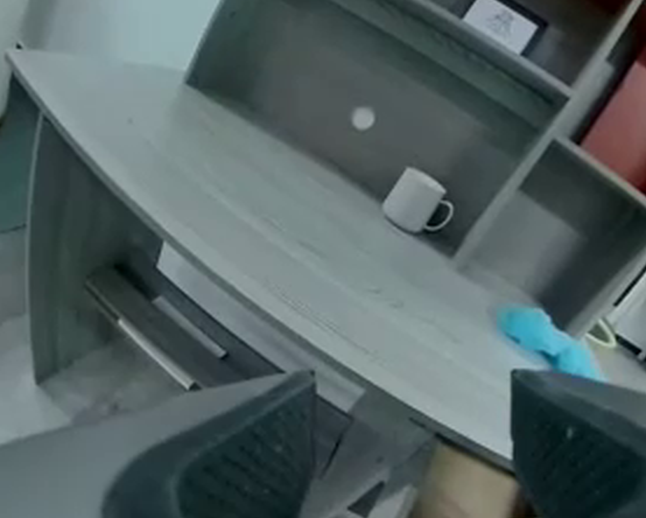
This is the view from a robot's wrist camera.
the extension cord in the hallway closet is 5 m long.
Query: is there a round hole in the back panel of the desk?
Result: yes, there is
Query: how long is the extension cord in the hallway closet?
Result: it's 5 m long.
Query: distance camera the point at x=157, y=10
In cm, please. Answer in JSON.
Result: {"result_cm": 80.5}
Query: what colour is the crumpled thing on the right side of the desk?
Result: it's bright blue.
Query: The desk located at x=213, y=199 is how far from the camera in cm? Answer in JSON.
Result: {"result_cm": 39.9}
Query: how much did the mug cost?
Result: can't tell from the photo
